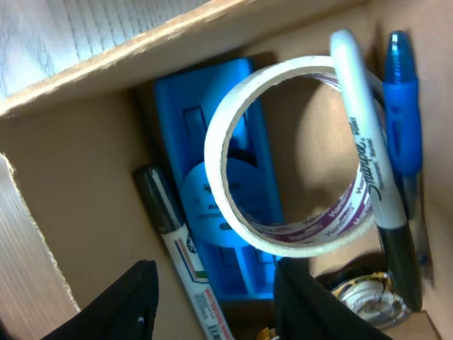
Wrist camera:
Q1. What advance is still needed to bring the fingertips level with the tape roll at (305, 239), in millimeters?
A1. 49mm

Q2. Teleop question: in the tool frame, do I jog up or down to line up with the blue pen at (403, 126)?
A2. Up

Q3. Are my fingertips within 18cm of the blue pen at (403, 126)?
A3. Yep

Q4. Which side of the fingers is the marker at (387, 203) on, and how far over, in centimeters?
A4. Right by 8cm

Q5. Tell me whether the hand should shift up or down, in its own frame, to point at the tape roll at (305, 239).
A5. Down

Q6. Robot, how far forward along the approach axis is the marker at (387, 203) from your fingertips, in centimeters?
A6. 4cm

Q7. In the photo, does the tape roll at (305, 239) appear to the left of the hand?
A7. Nope

